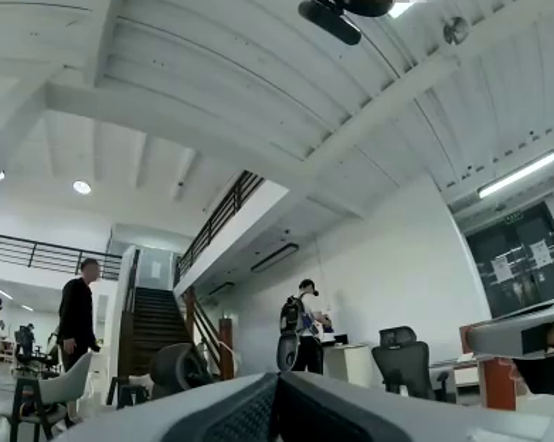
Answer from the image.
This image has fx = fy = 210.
### depth of the point at (x=411, y=230)
Tell me briefly.
2.36 m or so.

### What's the depth of the point at (x=119, y=298) in this frame? Tell me briefly.
Around 2.12 m.

### Which of these two is further from the camera: the point at (x=421, y=302), the point at (x=350, y=292)? Tell me briefly.
That's the point at (x=350, y=292).

### What's the z-distance of the point at (x=472, y=274) from the camera? Tell me briefly.
I'd say 1.67 m.

### Quick one: depth of the point at (x=305, y=109)? Tell me briefly.
I'd say 1.82 m.

### Tell me how far it is between the point at (x=411, y=230) and the point at (x=472, y=274). Tell me briefly.
Around 0.87 m, point to point.

